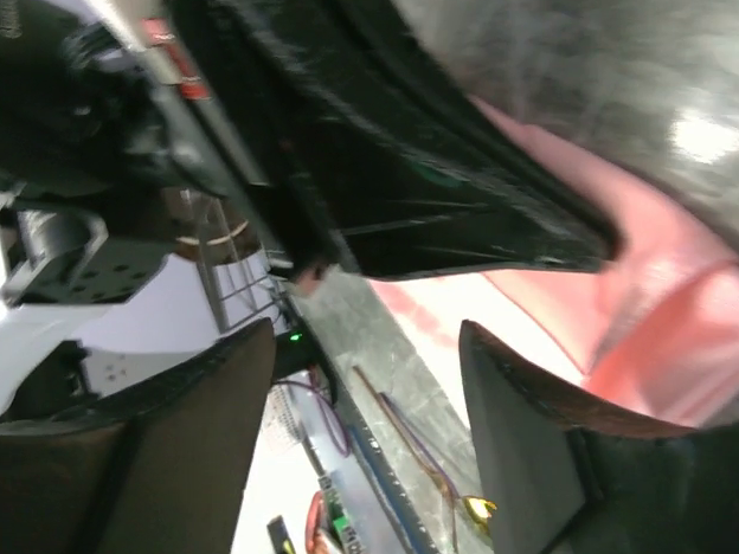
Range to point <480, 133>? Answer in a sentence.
Point <480, 133> is at a depth of 12.9 cm.
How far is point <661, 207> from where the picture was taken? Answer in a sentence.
Relative to the camera, point <661, 207> sits at a depth of 11.9 cm.
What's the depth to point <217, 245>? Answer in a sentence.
The distance from the camera to point <217, 245> comes out to 46.3 cm.
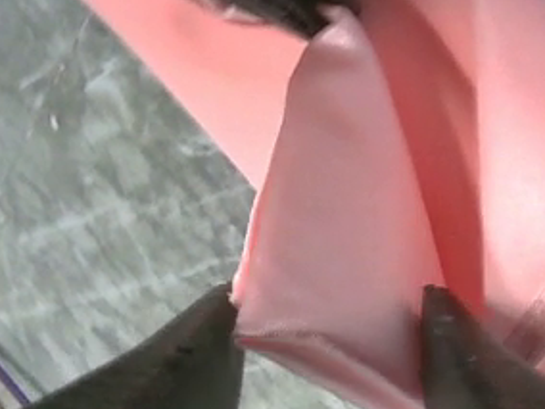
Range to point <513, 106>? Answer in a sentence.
Point <513, 106> is at a depth of 13.9 cm.
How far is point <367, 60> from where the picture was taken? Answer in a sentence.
Relative to the camera, point <367, 60> sits at a depth of 15.6 cm.
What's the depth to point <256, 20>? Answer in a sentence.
The distance from the camera to point <256, 20> comes out to 19.5 cm.
